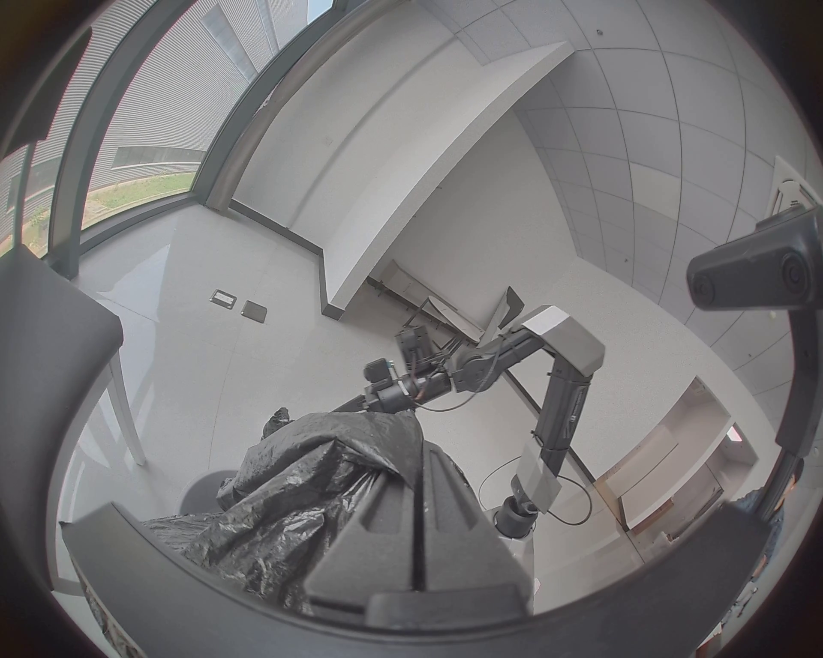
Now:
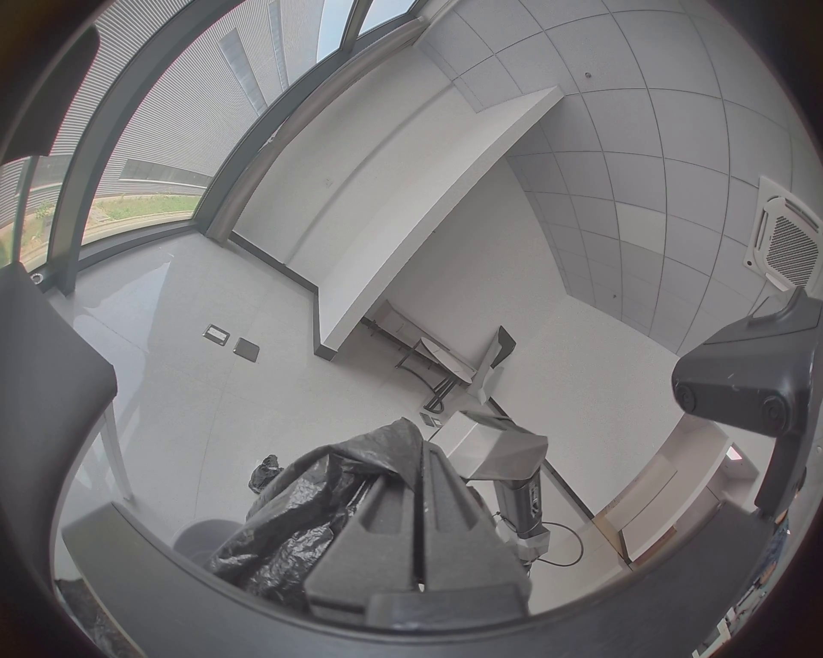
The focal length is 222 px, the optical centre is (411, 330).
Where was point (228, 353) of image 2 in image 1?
[236, 316]
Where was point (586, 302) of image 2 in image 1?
[596, 266]
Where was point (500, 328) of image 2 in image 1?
[509, 289]
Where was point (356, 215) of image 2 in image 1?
[359, 174]
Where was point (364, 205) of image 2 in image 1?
[367, 163]
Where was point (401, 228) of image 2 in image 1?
[406, 183]
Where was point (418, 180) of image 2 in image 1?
[422, 135]
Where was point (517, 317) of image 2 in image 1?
[526, 278]
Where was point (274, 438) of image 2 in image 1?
[285, 395]
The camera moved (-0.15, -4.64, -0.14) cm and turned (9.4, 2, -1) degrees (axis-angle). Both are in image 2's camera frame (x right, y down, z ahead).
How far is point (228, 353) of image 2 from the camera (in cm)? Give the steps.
Same point in image 1: (236, 316)
Lens distortion: too large to triangulate
Depth by eye ≈ 84.9 cm
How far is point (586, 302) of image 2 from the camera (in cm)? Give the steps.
Same point in image 1: (596, 266)
Lens distortion: too large to triangulate
Depth by eye ≈ 360.5 cm
